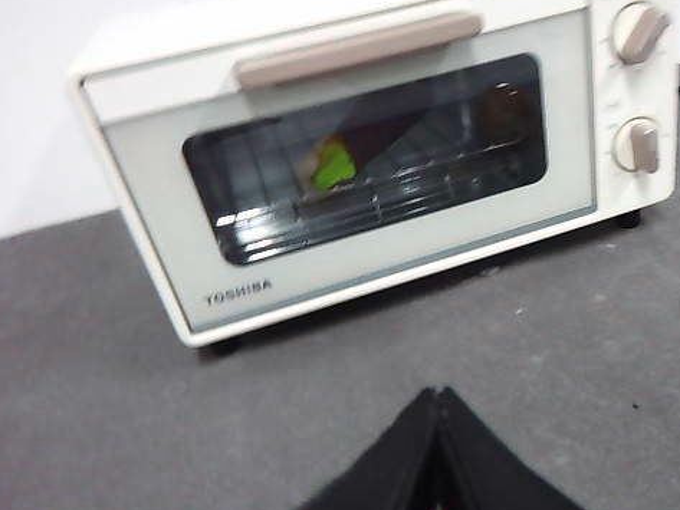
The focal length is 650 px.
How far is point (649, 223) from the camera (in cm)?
51.6
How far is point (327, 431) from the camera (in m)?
0.371
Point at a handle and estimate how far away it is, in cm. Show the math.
Location: (292, 65)
Edges: (237, 77), (482, 21)
Apparent span = sqrt((482 - 237)^2 + (77 - 21)^2) = 251 px
True span ≈ 13.3 cm
Depth = focal length * true span / apparent span = 650 * 13.3 / 251 = 34.4 cm
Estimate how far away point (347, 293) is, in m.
0.438
